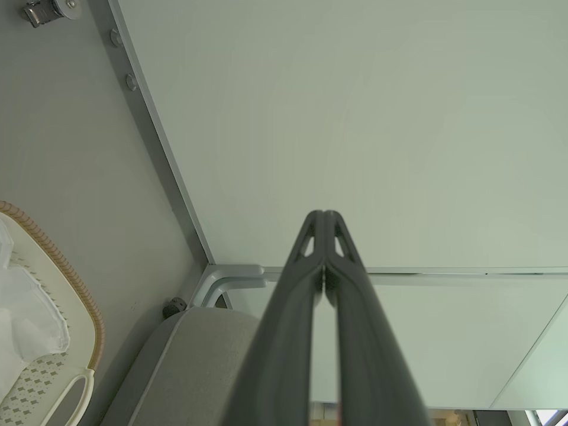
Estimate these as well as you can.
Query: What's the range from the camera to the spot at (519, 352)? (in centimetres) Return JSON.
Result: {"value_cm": 100.5}
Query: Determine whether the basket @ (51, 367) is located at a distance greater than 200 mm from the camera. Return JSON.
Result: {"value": true}
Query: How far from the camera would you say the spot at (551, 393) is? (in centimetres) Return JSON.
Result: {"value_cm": 116.0}
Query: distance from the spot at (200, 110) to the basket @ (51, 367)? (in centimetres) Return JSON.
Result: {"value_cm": 52.5}
